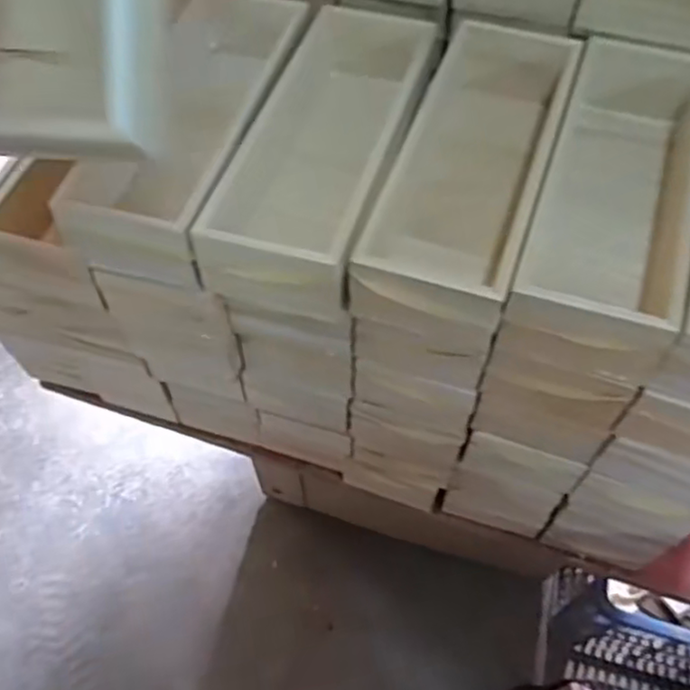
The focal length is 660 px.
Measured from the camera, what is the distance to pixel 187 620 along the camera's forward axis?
108.3 cm

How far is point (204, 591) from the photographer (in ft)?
3.67

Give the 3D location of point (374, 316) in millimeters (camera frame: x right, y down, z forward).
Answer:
(21, -19, 472)

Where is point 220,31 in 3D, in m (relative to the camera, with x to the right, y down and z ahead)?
(-0.115, -0.288, 0.624)

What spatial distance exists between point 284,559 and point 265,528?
69 millimetres

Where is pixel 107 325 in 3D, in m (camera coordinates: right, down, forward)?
(-0.210, -0.016, 0.581)

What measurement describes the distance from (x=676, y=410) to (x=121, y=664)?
0.95 m

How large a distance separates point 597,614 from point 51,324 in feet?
2.53

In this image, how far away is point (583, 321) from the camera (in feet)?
1.38

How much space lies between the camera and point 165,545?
1.15 m

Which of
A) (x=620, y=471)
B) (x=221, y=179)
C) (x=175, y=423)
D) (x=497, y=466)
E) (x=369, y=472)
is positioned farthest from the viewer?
(x=175, y=423)

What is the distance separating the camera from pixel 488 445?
0.58m

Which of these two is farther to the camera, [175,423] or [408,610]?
[408,610]

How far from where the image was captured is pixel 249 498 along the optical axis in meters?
1.21

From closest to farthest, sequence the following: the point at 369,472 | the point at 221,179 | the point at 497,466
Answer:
the point at 221,179 < the point at 497,466 < the point at 369,472

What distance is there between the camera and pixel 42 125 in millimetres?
340

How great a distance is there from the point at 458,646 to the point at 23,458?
2.885 feet

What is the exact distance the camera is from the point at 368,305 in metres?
0.47

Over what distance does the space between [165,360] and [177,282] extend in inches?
6.56

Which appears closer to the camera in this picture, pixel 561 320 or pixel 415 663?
pixel 561 320

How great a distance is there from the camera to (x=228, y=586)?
44.37 inches

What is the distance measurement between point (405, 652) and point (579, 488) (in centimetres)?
61.7

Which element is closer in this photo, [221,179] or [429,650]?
[221,179]
